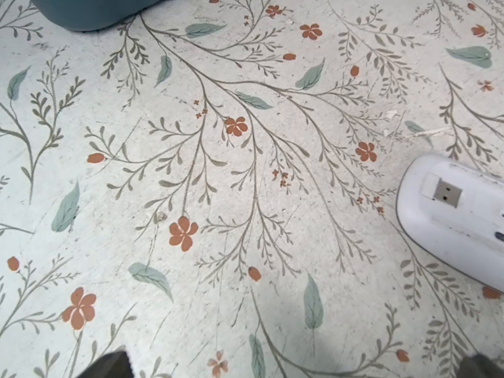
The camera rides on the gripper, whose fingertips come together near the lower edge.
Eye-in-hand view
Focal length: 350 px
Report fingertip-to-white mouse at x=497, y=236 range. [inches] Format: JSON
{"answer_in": 5.2}

